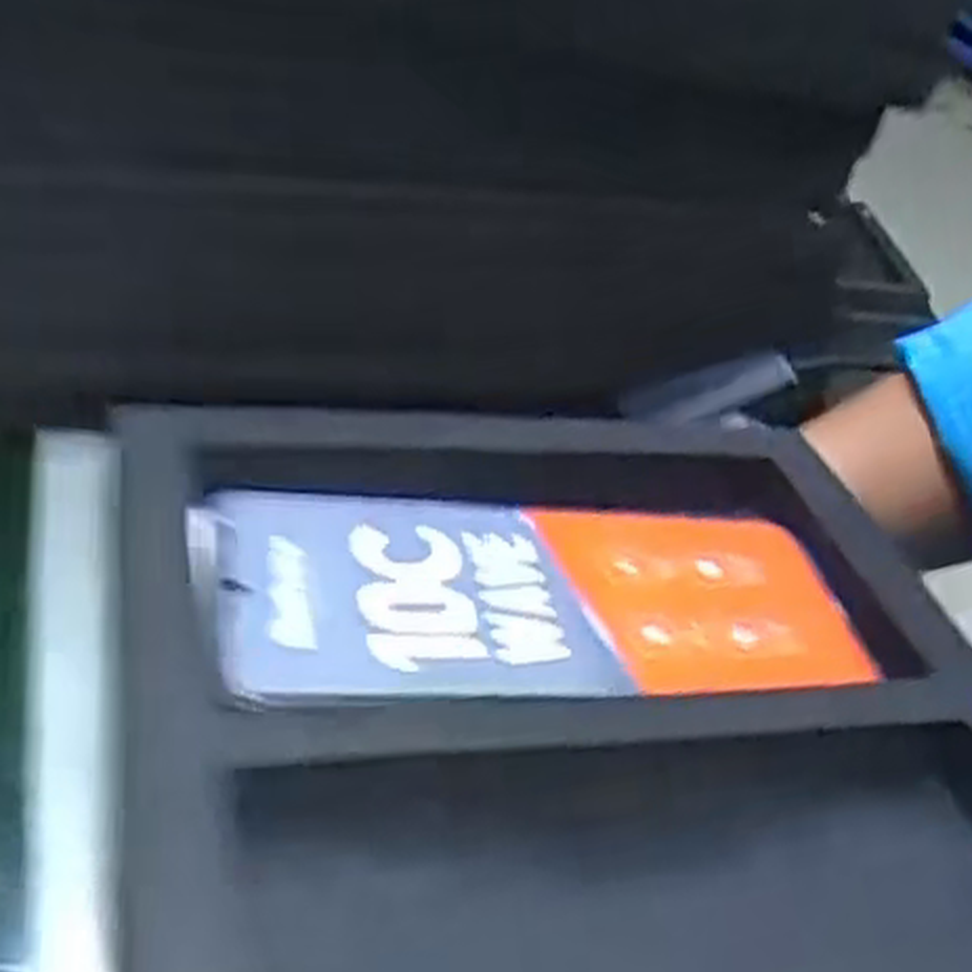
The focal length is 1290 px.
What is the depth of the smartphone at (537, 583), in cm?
34.1
